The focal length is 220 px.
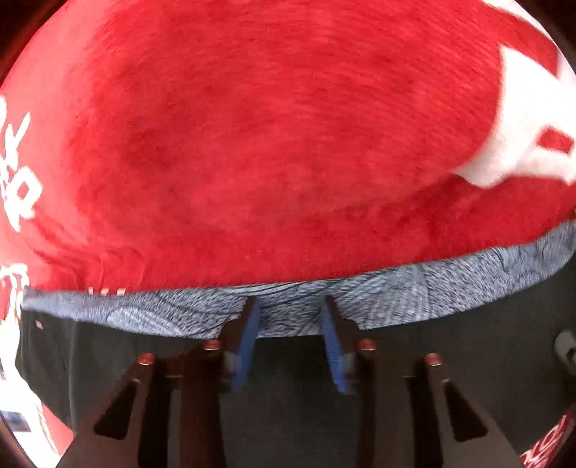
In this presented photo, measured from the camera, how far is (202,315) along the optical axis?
0.388ft

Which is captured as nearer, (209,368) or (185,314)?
(209,368)

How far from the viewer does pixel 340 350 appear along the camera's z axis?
72 millimetres

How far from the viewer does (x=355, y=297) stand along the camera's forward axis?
10.8 cm

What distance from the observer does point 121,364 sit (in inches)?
4.51

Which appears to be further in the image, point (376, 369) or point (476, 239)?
point (476, 239)

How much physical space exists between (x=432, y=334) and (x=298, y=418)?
8.3 cm

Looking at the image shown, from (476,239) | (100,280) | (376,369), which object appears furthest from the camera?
(100,280)

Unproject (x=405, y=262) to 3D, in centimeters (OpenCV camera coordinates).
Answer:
(6.1, 0.9, 10.5)

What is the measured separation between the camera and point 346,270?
0.110m

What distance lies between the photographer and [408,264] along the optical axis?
0.105 meters

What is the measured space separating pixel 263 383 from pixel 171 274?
0.085 meters

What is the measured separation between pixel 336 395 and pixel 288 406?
26mm

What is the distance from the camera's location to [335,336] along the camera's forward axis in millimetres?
80

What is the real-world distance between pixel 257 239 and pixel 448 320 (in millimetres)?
115

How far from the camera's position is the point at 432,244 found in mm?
102

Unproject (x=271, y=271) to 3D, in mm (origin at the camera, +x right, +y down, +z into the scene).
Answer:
(-9, 14, 115)
